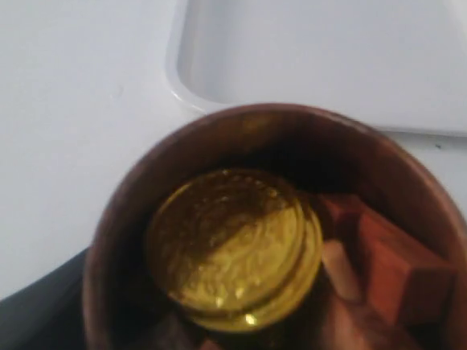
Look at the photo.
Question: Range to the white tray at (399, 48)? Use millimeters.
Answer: Maybe 223 millimeters.

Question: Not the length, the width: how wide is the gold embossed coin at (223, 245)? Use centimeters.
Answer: It measures about 3 centimeters.

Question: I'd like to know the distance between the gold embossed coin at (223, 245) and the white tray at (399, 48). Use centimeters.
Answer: Looks like 18 centimeters.

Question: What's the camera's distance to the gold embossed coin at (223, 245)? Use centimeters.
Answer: Close to 8 centimeters.

